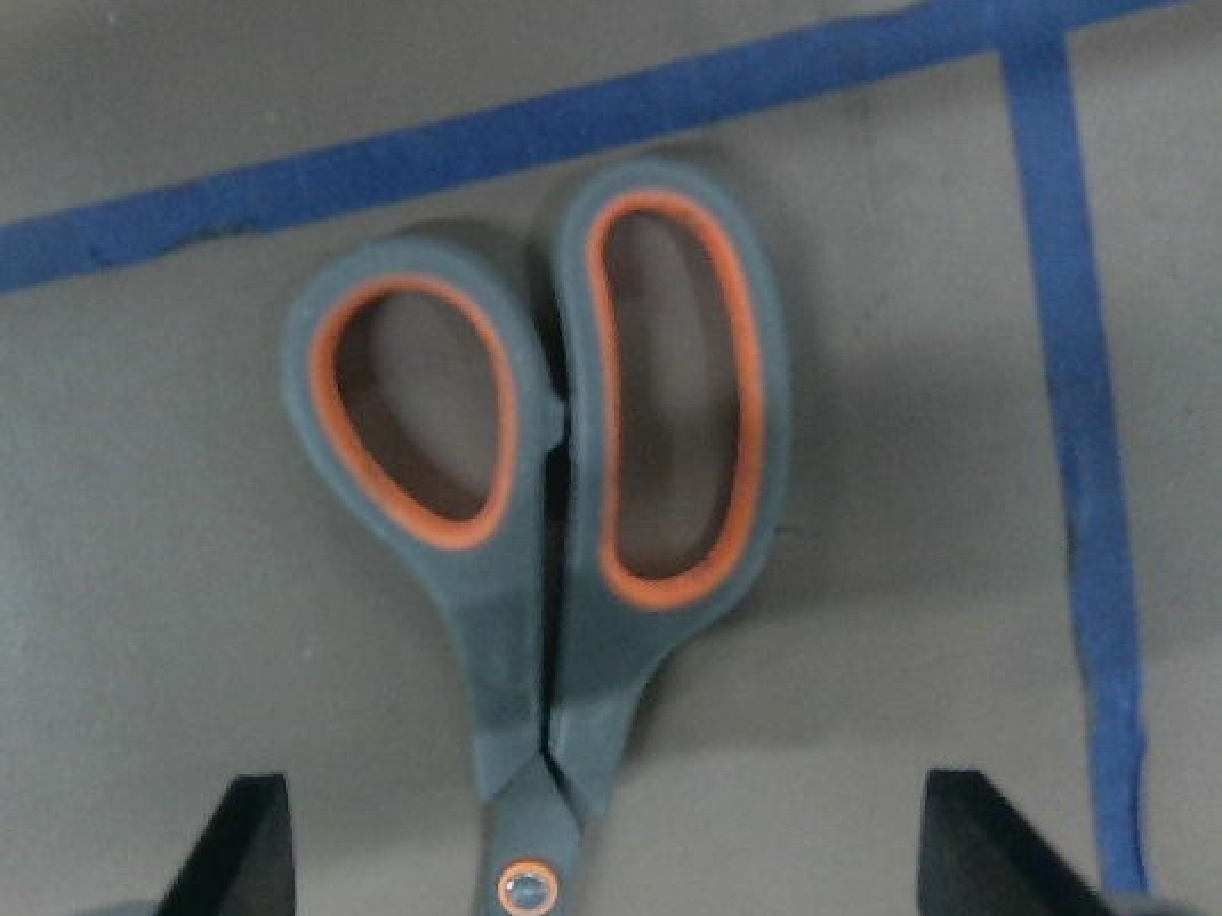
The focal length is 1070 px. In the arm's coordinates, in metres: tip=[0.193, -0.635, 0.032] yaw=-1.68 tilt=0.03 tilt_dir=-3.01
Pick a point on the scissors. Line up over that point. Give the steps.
Scissors: at (553, 709)
Spot straight below the gripper: (601, 737)
Offset right in the image ≈ -0.008 m
Offset up in the image ≈ 0.005 m
Image right, in the arm's axes = (cos(yaw), sin(yaw)) = (cos(-1.68), sin(-1.68)) = (-0.109, -0.994)
Image up, in the arm's axes = (-sin(yaw), cos(yaw)) = (0.994, -0.109)
Move = offset right × image right + offset up × image up = -0.008 × (-0.109, -0.994) + 0.005 × (0.994, -0.109) = (0.006, 0.007) m
New position = tip + move = (0.193, -0.635) + (0.006, 0.007) = (0.199, -0.628) m
Length of the move = √(0.006² + 0.007²) = 0.009 m
Lined up before the move (within 0.02 m)? 0.009 < 0.02, so yes
